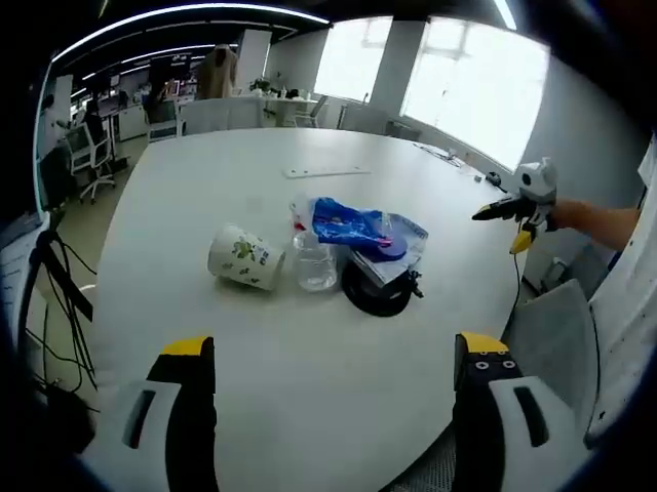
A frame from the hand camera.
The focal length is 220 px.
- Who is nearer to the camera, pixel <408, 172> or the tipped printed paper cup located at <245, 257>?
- The tipped printed paper cup located at <245, 257> is the nearer one.
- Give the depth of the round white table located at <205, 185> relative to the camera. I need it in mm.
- About 430 millimetres.
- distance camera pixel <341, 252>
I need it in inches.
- 13.6 inches from the camera.
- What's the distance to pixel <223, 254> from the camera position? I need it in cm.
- Around 22.6 centimetres.
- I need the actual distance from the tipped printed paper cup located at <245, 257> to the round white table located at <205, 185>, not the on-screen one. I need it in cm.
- Around 32.2 centimetres, point to point.
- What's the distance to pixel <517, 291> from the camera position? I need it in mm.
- Pixel <517, 291> sits about 378 millimetres away.
